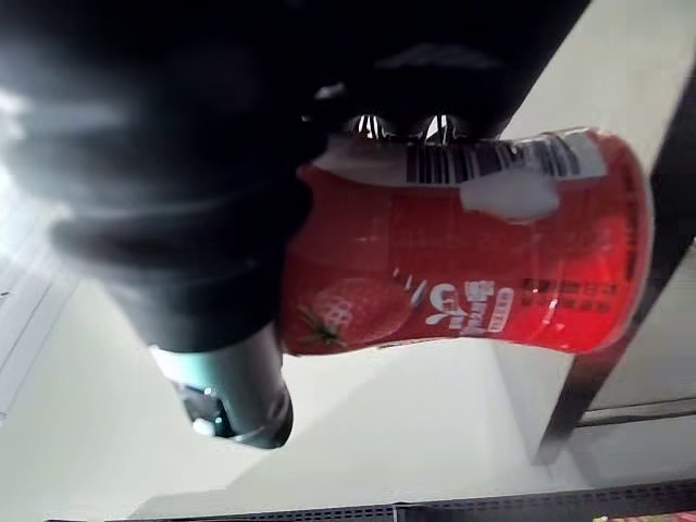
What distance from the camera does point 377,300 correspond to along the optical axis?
81mm

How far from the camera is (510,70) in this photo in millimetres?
70

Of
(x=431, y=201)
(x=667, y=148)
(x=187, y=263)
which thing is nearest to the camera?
(x=187, y=263)

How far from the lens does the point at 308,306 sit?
82 mm

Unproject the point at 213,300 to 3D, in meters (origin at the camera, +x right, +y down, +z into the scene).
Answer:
(-0.025, 0.005, 0.066)

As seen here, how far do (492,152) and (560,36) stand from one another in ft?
0.090

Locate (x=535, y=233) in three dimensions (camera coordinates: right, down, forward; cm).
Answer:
(4.7, -1.0, 7.9)

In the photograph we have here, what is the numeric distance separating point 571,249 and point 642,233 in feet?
0.051

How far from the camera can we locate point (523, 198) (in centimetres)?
8.0

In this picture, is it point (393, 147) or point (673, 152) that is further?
point (673, 152)

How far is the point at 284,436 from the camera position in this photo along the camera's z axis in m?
0.098

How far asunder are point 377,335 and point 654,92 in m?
0.152

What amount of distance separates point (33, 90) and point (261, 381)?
0.225 feet

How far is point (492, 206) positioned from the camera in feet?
0.265

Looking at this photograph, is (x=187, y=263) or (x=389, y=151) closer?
(x=187, y=263)

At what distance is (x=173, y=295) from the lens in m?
0.064

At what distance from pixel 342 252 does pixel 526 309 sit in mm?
48

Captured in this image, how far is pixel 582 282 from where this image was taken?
0.259 feet

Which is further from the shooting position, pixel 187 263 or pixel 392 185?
pixel 392 185

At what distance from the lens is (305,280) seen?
8.1cm

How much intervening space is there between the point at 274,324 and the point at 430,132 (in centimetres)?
7.8

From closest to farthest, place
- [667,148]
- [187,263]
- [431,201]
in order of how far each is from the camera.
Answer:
[187,263], [431,201], [667,148]

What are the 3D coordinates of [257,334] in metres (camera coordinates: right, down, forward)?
(-0.019, 0.014, 0.076)
